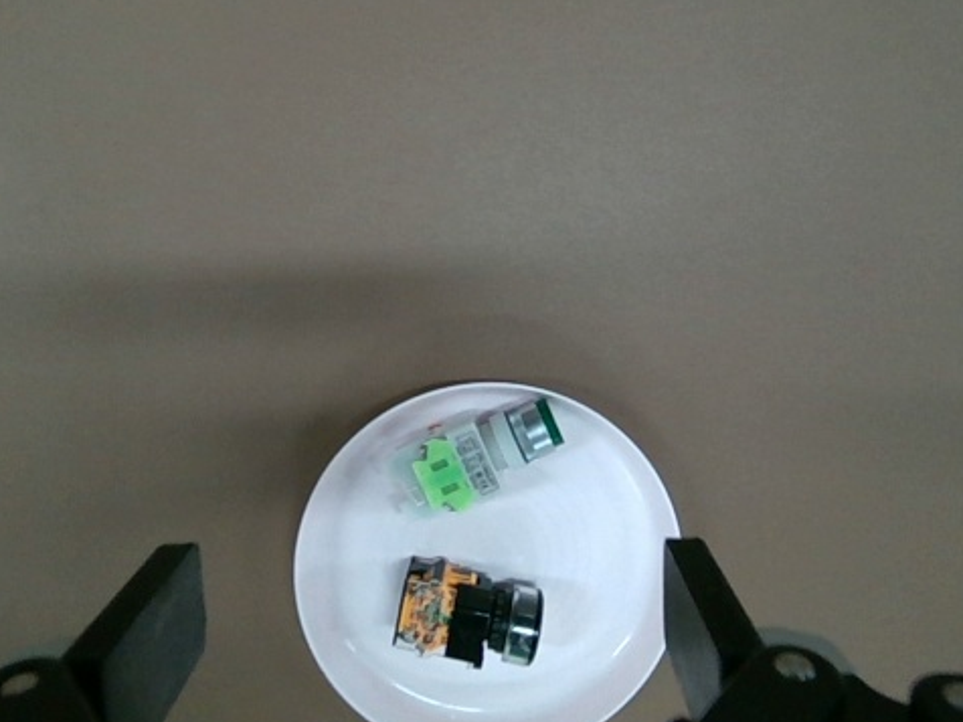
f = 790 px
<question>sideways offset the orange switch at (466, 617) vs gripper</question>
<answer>right by 0.4 centimeters</answer>
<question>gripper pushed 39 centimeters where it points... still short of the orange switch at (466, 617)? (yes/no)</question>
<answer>no</answer>
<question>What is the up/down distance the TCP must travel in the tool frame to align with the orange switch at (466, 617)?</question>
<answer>down by 12.2 centimeters</answer>
